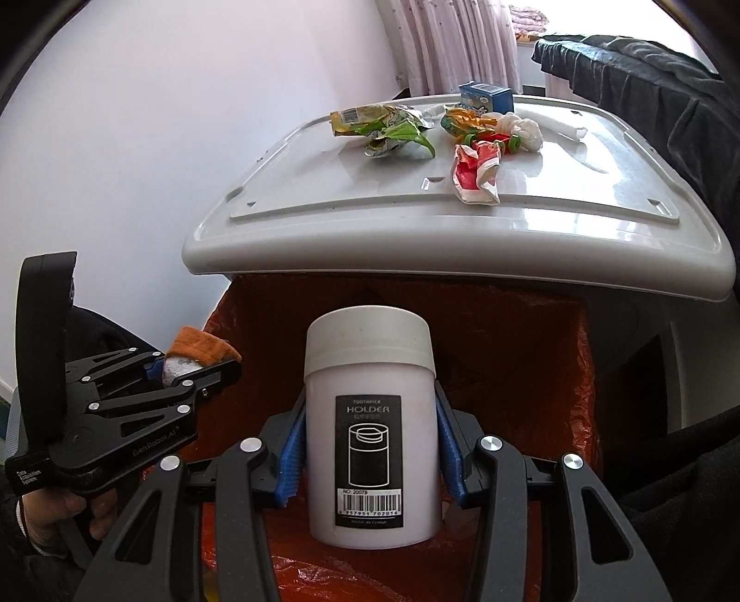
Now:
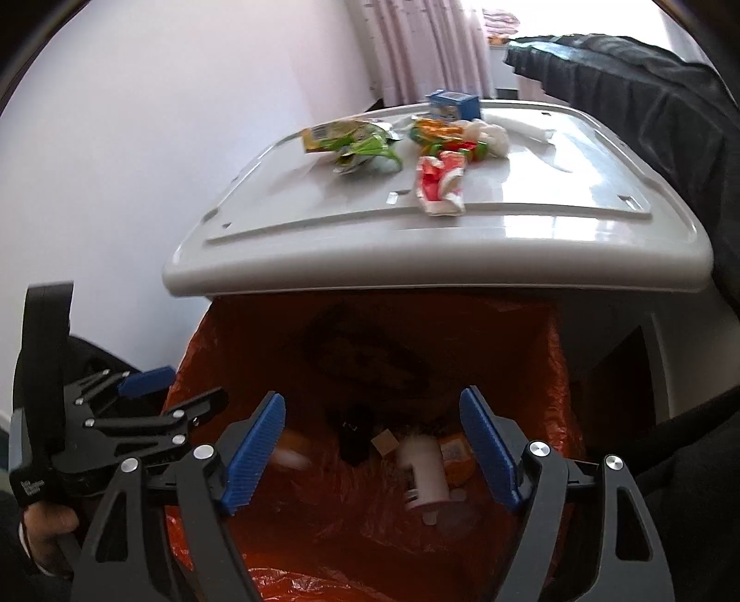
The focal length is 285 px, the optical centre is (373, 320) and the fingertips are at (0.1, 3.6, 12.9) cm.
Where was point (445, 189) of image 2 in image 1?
[482, 178]
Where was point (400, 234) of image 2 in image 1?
[433, 220]
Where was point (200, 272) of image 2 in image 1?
[223, 249]
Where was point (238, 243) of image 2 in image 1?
[263, 222]
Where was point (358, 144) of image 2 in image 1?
[390, 129]
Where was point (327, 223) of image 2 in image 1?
[357, 206]
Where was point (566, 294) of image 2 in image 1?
[596, 293]
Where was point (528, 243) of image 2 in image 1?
[561, 239]
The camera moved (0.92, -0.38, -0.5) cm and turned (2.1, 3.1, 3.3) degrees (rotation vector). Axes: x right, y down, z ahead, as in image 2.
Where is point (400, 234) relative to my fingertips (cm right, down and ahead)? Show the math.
Same point in image 1: (433, 220)
Lens distortion: too large to triangulate
Depth by eye ≈ 19.5 cm
Right of the camera ≈ 1.9 cm
Down from the camera ≈ -6.1 cm
Offset = (right, down, depth) − fingertips = (1.9, -6.1, 19.5) − (0.1, 3.6, 12.9) = (1.8, -9.7, 6.6) cm
Between the fingers? no
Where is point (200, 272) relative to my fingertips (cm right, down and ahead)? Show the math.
Same point in image 1: (223, 249)
Lens distortion: too large to triangulate
Depth by eye ≈ 25.6 cm
Right of the camera ≈ -18.2 cm
Down from the camera ≈ -5.1 cm
Offset = (right, down, depth) − fingertips = (-18.2, -5.1, 25.6) − (0.1, 3.6, 12.9) = (-18.3, -8.7, 12.7) cm
Between the fingers? no
